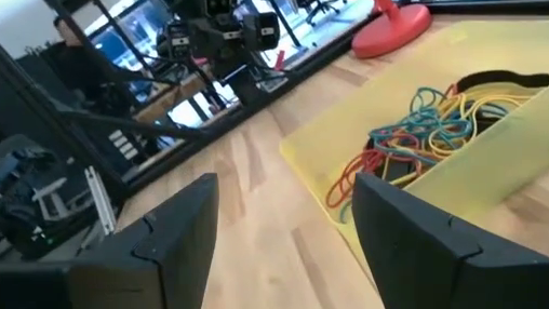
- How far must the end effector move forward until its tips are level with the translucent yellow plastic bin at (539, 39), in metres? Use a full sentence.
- The translucent yellow plastic bin at (539, 39) lies ahead of the gripper tips, along the gripper axis, by 0.304 m.
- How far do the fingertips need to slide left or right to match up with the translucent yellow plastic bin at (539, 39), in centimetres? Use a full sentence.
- The left/right gap between the gripper fingers and the translucent yellow plastic bin at (539, 39) measures 30.0 cm to the right.
